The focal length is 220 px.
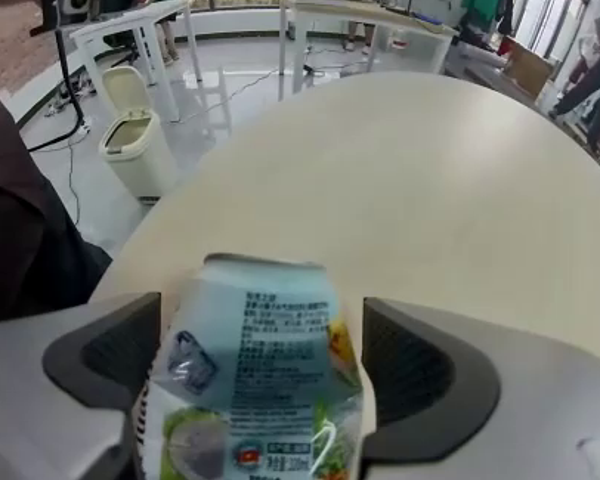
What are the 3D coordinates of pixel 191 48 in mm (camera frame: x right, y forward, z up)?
(-869, 1259, 1573)

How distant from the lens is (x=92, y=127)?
1132mm

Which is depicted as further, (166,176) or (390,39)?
(390,39)

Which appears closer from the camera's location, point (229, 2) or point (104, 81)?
point (104, 81)

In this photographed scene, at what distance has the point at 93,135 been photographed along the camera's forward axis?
1098 mm

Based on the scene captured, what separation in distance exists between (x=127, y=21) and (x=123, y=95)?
0.587 meters

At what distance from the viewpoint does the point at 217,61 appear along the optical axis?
1802 mm

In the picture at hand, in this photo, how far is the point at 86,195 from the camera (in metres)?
0.894

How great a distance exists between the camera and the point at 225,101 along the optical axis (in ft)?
4.658

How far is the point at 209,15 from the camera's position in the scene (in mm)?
1912

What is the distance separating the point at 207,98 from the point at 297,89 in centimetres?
83.4

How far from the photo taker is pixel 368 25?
1927 mm

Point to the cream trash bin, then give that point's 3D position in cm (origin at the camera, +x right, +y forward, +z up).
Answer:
(129,135), at (-68.4, 66.2, 40.0)

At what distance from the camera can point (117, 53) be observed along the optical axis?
1.987 metres

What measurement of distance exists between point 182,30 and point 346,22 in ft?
8.149

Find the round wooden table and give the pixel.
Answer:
(448, 158)

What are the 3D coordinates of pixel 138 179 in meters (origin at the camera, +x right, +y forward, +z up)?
(-0.652, 0.729, 0.224)

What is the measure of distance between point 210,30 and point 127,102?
286.7cm

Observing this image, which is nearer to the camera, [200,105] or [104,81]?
[104,81]

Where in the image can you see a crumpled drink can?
[244, 439]
